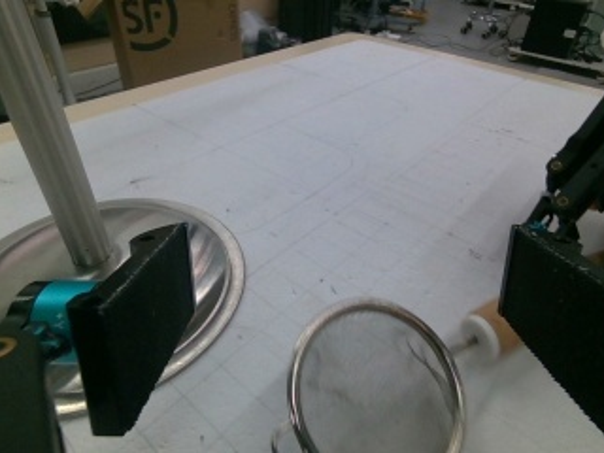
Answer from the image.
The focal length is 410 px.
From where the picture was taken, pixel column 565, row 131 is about 39.5 cm away.
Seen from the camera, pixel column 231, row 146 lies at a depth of 34.3 cm.
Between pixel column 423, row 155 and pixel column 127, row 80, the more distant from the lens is pixel column 127, row 80.
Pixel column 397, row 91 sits 46.2 cm from the camera.
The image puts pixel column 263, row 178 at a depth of 30.4 cm.
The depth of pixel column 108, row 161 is 31.5 cm.
